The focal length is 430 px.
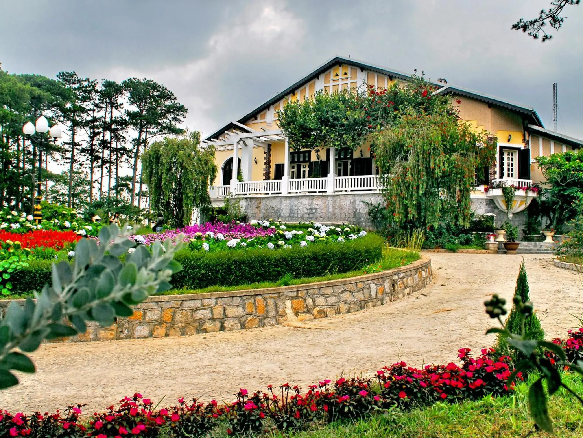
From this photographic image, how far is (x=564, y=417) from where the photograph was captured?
2.65 m

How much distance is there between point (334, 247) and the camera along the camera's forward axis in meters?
7.58

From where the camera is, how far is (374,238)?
31.3 ft

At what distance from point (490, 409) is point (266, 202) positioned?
16.6 meters

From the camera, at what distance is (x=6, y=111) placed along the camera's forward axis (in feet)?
61.0

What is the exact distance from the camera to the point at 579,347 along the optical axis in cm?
380

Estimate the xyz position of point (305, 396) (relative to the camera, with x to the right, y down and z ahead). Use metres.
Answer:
(0.11, 1.38, 3.34)

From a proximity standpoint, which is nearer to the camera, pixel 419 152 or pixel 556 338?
pixel 556 338

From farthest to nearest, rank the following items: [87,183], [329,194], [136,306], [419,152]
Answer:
[87,183], [329,194], [419,152], [136,306]

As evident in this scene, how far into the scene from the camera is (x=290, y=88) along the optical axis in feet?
73.5

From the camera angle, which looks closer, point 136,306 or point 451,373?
point 451,373

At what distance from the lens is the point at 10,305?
0.79 meters

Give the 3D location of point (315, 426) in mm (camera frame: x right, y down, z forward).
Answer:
(160, 1364, 2821)

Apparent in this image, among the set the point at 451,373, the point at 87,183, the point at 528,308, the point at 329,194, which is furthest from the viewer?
the point at 87,183

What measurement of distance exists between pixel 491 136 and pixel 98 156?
23.9 metres

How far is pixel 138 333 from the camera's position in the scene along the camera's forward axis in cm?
547

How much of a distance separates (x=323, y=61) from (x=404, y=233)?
11.0m

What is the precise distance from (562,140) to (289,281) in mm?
18945

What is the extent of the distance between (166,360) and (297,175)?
18.8 meters

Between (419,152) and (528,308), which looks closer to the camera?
(528,308)

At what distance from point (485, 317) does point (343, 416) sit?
3985 mm

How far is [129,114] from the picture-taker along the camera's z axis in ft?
91.8

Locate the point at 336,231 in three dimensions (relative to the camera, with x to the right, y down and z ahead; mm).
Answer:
(1118, 299, 10493)
